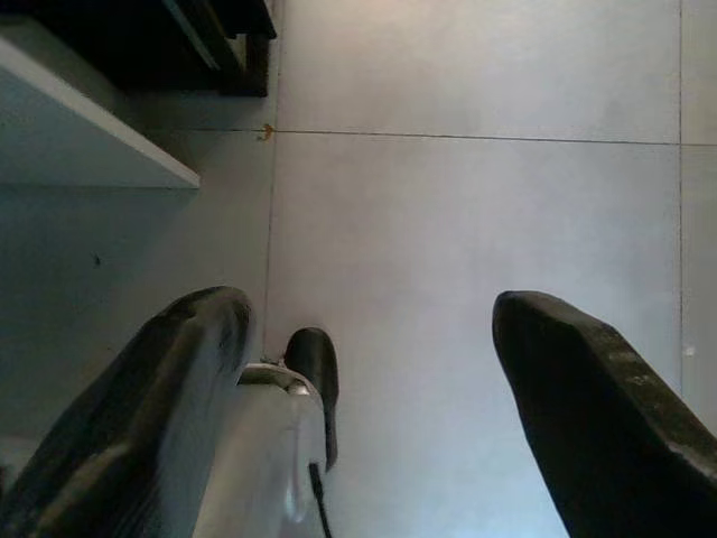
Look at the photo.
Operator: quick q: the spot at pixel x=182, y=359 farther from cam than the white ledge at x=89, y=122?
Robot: Nope
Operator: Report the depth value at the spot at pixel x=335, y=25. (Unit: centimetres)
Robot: 64.9 cm
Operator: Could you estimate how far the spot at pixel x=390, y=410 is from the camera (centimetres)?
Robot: 62.5 cm
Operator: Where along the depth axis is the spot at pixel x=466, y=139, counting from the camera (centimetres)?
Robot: 63.4 cm
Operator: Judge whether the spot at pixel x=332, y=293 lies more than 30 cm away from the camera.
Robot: Yep
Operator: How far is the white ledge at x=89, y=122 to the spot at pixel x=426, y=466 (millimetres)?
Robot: 566 mm
